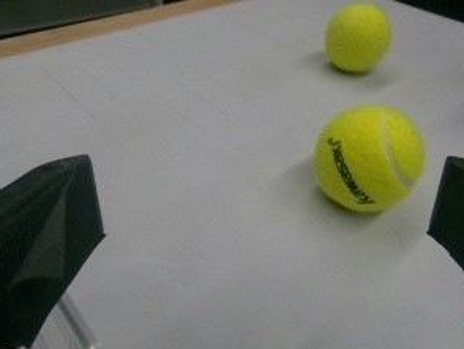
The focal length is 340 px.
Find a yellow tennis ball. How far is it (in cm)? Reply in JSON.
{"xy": [370, 150], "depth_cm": 19.5}
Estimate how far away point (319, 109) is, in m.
0.329
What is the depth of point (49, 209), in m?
0.069
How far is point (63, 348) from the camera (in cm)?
15.5
